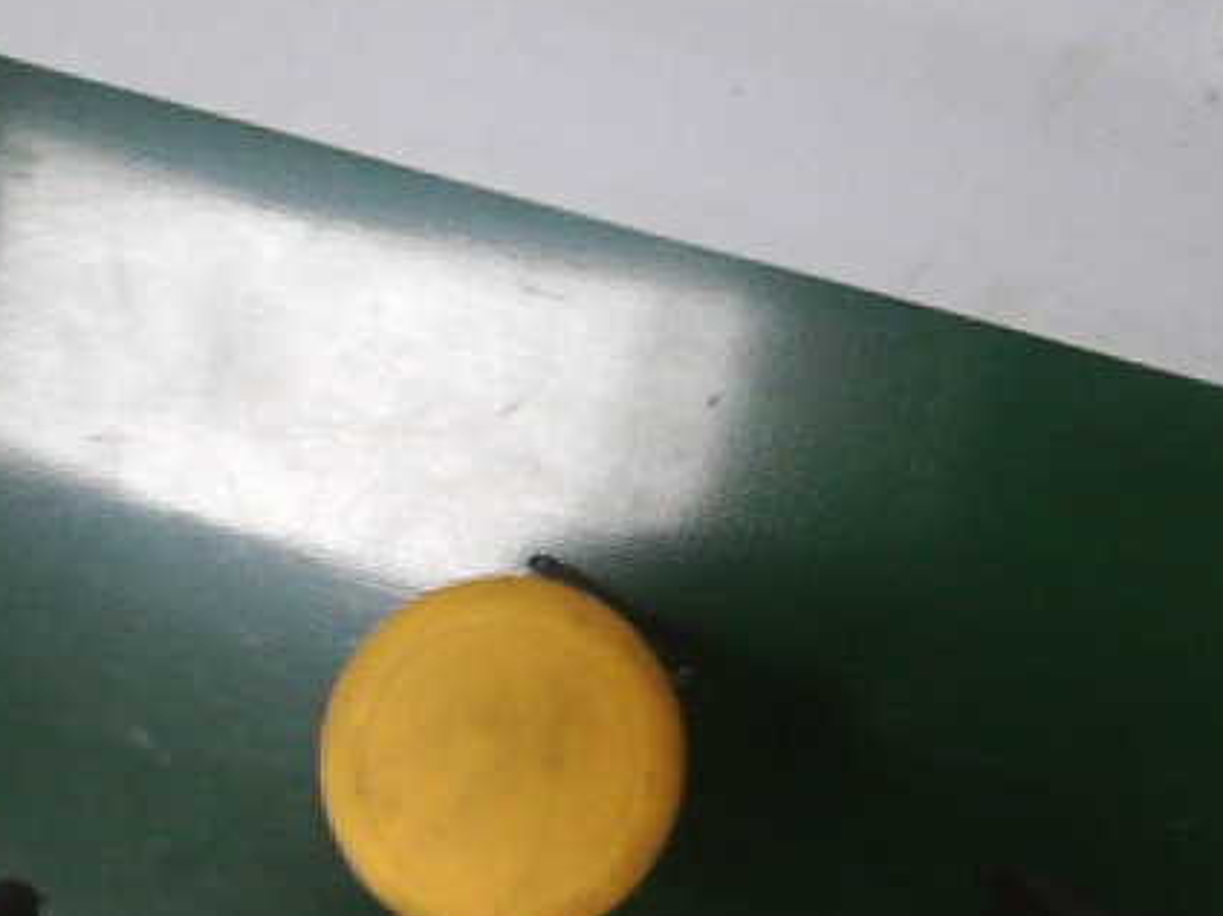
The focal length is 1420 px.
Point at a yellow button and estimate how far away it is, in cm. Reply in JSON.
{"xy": [501, 755], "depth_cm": 14.6}
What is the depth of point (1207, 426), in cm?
21.1
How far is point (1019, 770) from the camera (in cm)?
21.4
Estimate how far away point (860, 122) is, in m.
0.287
